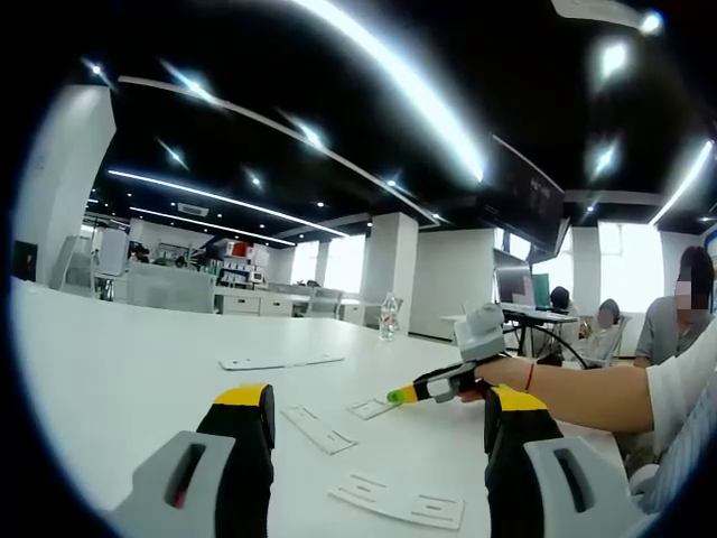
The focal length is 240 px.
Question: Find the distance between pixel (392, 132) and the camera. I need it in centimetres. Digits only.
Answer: 249.0

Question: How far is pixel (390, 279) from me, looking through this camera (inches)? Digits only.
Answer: 178.8

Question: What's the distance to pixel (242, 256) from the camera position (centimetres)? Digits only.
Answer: 552.8

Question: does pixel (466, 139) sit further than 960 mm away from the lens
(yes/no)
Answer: yes

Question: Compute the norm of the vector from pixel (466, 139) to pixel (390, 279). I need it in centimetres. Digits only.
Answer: 290.9

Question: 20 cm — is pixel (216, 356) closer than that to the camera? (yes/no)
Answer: no

